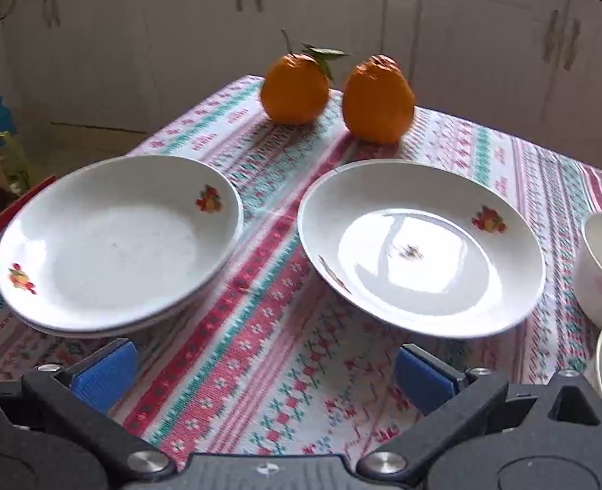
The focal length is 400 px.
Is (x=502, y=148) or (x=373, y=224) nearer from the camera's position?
(x=373, y=224)

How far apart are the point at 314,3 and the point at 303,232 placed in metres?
0.920

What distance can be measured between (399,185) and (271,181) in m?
0.116

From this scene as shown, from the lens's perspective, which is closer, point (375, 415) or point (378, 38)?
point (375, 415)

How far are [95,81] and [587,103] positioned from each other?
1651 millimetres

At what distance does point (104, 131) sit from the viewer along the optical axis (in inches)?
57.60

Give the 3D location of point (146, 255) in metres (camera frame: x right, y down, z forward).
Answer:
(-0.114, 0.008, 0.283)

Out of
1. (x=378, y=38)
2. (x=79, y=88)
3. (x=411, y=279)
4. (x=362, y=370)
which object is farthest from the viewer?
(x=79, y=88)

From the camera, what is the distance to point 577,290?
256 millimetres

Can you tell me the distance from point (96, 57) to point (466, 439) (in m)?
1.591

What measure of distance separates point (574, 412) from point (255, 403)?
0.169 meters

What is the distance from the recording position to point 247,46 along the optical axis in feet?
3.523

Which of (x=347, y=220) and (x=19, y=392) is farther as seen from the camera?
(x=347, y=220)

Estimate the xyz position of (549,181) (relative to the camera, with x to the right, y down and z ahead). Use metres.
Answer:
(0.292, -0.074, 0.402)

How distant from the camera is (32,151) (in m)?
1.428

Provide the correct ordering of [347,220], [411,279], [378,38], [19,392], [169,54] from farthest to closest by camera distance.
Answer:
[169,54] > [378,38] > [347,220] > [411,279] > [19,392]

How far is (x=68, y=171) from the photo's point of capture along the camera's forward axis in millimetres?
1406

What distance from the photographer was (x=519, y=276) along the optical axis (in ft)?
0.860

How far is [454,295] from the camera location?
10.57 inches

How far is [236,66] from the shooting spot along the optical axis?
1133mm

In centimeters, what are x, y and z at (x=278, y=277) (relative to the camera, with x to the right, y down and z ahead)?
(-1.6, 2.3, 27.9)

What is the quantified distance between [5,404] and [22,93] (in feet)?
6.567

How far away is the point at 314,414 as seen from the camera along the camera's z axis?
0.673 feet
